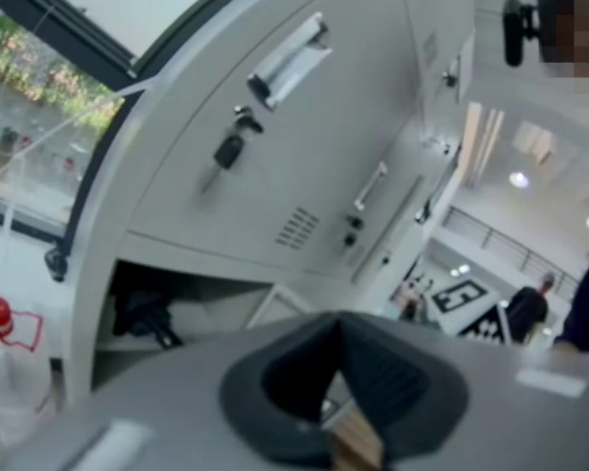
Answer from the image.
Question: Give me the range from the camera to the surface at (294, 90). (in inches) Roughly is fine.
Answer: approximately 7 inches

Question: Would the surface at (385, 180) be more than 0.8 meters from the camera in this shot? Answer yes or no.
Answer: no

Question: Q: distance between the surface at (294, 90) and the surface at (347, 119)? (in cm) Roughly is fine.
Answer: approximately 10 centimeters

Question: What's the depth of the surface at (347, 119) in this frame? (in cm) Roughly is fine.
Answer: approximately 24 centimeters

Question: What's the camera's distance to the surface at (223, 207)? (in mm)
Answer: approximately 212 millimeters

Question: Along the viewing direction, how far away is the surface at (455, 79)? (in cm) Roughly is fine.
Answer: approximately 32 centimeters

